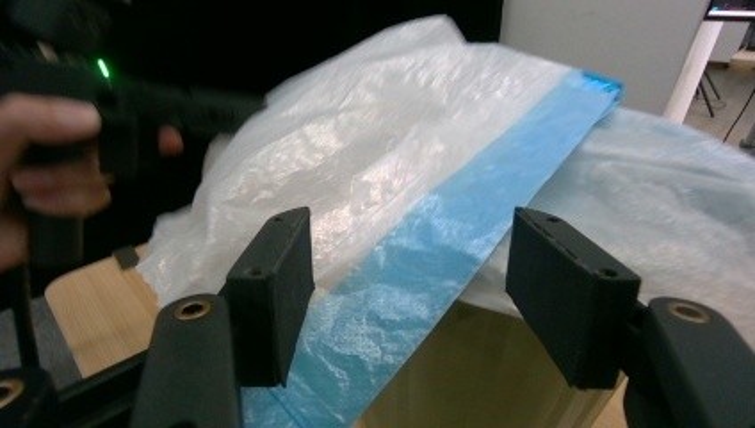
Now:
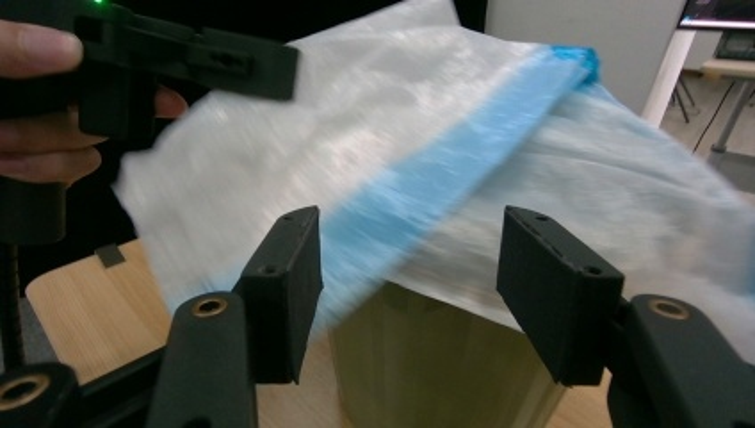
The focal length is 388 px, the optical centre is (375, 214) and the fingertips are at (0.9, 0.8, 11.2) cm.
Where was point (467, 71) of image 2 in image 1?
[493, 89]
